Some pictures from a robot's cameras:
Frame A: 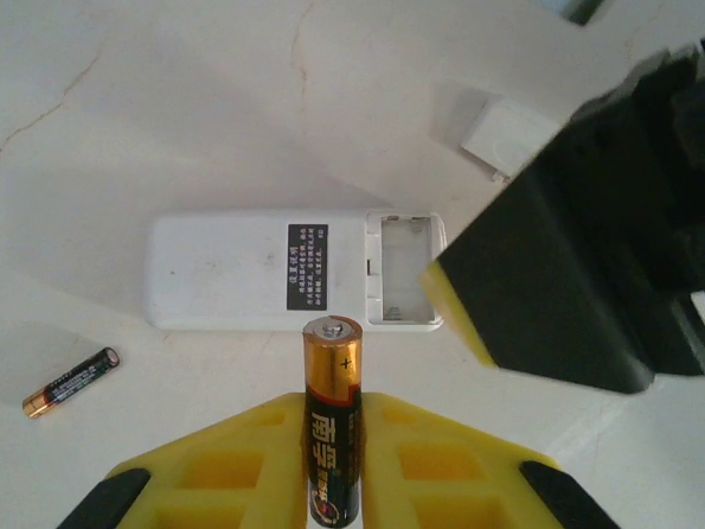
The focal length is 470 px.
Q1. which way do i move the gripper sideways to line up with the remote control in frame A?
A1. Left.

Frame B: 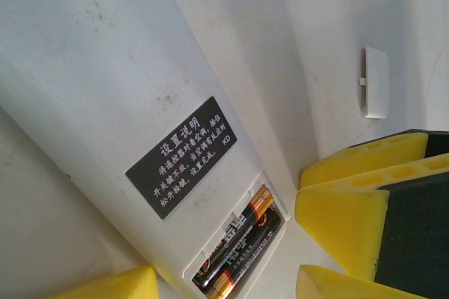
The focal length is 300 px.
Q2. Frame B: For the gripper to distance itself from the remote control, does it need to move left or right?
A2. Right.

